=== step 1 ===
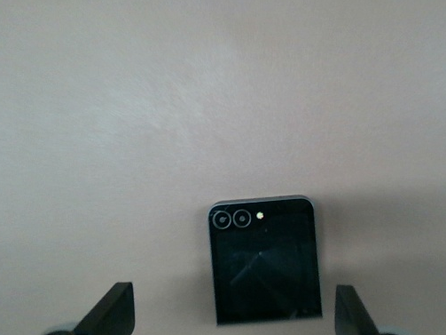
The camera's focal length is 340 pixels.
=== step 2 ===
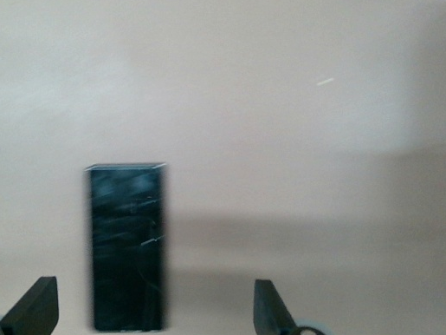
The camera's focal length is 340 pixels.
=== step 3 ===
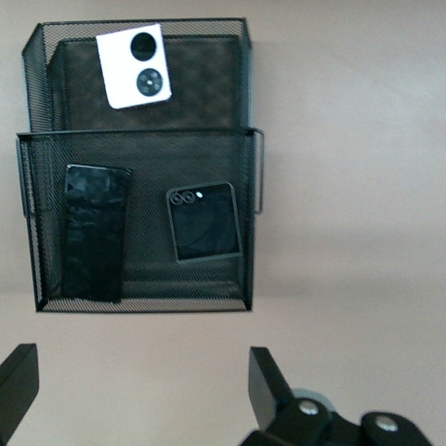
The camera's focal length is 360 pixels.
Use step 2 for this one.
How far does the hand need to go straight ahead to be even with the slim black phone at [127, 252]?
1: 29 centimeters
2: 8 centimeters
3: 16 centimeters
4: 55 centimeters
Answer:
3: 16 centimeters
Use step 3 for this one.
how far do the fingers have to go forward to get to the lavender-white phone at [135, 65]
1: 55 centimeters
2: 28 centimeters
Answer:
2: 28 centimeters
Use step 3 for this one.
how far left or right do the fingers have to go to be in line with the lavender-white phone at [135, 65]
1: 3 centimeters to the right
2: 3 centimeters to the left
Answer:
2: 3 centimeters to the left
